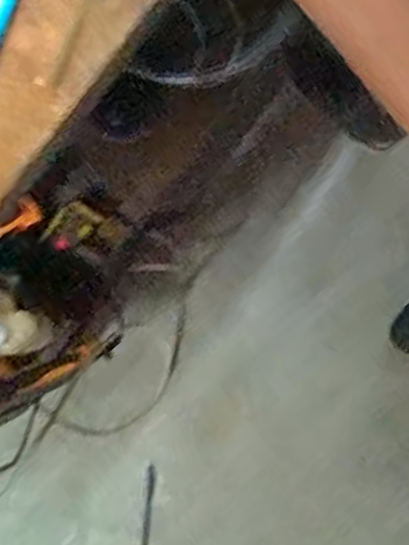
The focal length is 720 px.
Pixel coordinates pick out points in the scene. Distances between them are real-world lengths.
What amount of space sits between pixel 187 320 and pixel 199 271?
0.306ft

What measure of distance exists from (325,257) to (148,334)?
338mm

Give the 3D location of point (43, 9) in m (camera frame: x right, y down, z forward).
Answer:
(-0.120, -0.197, 0.532)

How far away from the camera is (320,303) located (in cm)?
127.8

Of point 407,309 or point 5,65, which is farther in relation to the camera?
point 407,309

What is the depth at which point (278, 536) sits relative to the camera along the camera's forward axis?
123.0cm

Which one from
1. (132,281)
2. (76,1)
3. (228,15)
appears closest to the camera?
(76,1)

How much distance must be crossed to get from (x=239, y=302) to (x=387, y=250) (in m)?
0.276

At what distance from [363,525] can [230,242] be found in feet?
1.679

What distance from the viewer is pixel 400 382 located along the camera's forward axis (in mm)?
1232

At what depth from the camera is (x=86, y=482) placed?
126.8cm

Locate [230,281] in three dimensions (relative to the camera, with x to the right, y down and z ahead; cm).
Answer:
(4.6, 1.4, 128.9)

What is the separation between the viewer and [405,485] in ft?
3.972

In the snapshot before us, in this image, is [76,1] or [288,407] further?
[288,407]

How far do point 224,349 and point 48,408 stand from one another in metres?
0.307

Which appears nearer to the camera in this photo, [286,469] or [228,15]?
[228,15]

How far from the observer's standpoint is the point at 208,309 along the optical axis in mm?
1289

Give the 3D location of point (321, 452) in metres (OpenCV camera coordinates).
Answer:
(0.195, 0.297, 1.234)

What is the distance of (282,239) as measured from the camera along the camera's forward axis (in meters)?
1.290

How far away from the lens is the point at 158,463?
125.8 cm

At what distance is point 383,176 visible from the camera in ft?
4.126

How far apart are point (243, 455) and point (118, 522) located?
23.4 cm

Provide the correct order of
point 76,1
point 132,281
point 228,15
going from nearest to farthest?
1. point 76,1
2. point 228,15
3. point 132,281
